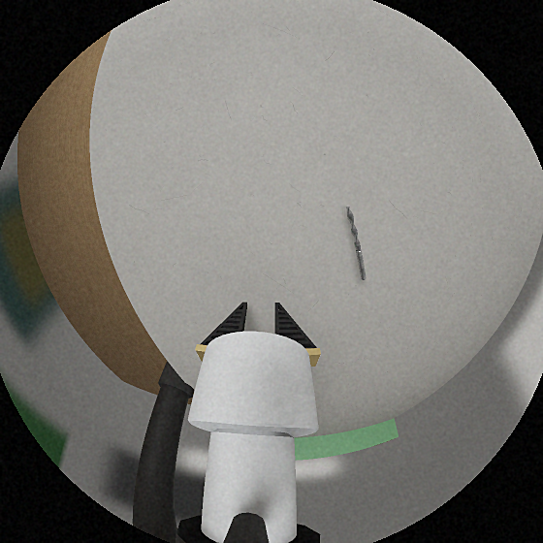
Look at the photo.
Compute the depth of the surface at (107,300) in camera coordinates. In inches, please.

58.1 inches

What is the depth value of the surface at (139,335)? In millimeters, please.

1759 millimeters

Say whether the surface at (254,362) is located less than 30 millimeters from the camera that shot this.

nope

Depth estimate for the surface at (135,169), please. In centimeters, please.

10.9 centimeters

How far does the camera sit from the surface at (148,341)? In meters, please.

1.813 meters

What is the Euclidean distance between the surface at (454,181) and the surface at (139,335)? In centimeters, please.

265.6 centimeters

